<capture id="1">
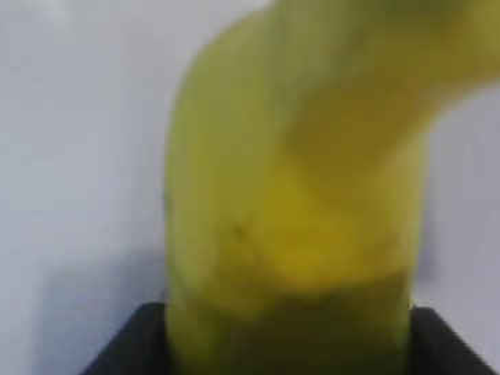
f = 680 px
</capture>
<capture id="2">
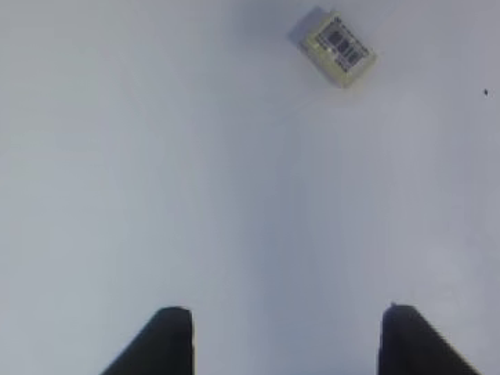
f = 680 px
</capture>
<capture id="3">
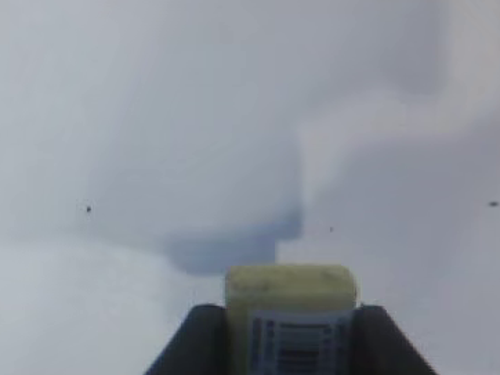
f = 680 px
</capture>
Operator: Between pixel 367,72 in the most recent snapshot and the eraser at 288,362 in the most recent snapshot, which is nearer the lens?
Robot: The eraser at 288,362 in the most recent snapshot sits closer.
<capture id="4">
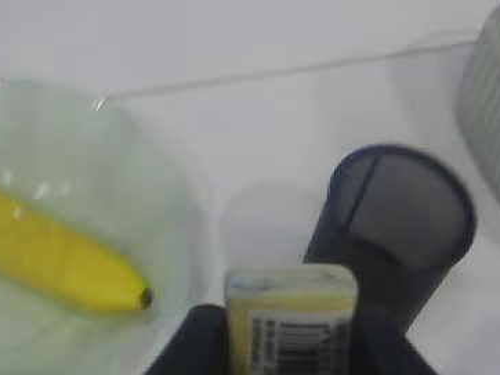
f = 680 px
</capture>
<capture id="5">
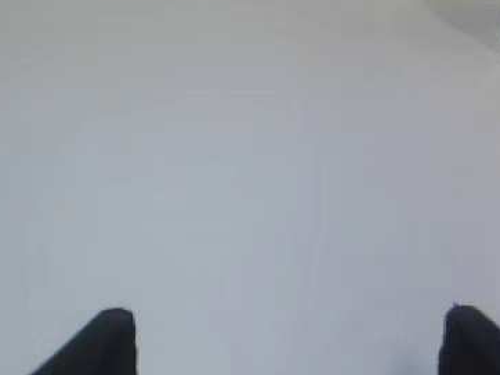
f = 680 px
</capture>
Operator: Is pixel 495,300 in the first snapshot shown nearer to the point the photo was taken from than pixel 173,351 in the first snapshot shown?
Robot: no
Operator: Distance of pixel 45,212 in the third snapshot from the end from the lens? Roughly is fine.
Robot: I'd estimate 15 cm.
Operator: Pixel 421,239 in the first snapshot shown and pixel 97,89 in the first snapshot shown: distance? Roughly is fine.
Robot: It comes to 7 cm.
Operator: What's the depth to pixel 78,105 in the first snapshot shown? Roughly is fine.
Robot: Looks like 13 cm.
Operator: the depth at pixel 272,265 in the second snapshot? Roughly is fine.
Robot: It's roughly 33 cm from the lens.
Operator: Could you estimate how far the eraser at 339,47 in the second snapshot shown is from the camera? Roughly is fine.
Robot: Looks like 32 cm.
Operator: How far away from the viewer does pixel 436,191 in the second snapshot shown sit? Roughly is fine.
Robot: About 34 cm from the camera.
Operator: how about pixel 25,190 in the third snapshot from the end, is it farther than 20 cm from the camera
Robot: no
